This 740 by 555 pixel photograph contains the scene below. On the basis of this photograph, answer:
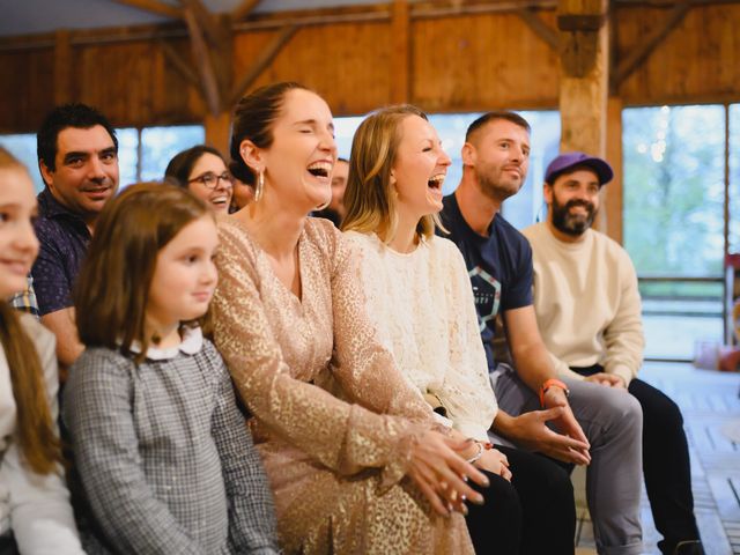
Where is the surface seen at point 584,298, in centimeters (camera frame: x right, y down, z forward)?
(85, 9, 327)

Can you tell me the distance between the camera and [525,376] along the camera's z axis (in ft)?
9.39

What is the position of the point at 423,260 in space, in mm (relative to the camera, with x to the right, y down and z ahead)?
(156, -49, 2385)

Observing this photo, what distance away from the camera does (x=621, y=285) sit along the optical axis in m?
3.30

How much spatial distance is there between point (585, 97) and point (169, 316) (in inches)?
146

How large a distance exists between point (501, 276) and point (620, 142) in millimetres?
5198

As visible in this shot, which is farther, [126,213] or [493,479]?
[493,479]

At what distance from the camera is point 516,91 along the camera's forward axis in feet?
25.7

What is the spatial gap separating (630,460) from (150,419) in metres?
1.81

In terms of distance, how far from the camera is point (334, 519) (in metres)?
1.71

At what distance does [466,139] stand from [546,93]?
4.94 m

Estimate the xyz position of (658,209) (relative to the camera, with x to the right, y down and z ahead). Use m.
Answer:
(3.19, -0.75, 9.11)

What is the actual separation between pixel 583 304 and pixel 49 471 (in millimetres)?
2327

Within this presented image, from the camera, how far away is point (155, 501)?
4.64ft

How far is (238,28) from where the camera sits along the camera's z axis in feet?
28.3

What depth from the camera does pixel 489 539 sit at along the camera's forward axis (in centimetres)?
191

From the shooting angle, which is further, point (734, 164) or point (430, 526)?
point (734, 164)

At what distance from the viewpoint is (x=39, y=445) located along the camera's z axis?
4.65 ft

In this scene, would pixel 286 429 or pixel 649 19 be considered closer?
pixel 286 429

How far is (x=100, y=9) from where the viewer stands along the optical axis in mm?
8680

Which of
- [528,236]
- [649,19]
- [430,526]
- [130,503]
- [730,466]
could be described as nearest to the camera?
[130,503]

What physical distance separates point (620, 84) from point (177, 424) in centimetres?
697

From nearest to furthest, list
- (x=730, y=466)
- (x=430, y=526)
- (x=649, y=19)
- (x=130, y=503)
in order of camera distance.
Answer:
(x=130, y=503), (x=430, y=526), (x=730, y=466), (x=649, y=19)
